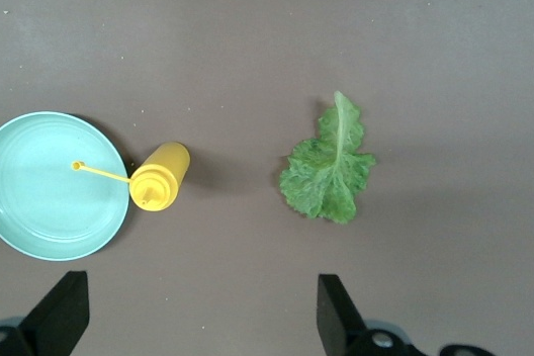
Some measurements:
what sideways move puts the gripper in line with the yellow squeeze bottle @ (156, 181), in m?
It's 0.059 meters left.
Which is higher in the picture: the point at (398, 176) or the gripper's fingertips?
In the picture, the point at (398, 176) appears higher than the gripper's fingertips.
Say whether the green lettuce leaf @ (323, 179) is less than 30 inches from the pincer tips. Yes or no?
yes
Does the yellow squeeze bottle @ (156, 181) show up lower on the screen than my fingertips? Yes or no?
No.
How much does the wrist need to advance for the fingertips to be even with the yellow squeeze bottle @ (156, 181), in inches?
The yellow squeeze bottle @ (156, 181): 8.1 inches.
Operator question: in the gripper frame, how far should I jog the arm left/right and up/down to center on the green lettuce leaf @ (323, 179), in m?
Go 0.131 meters right and 0.030 meters down.
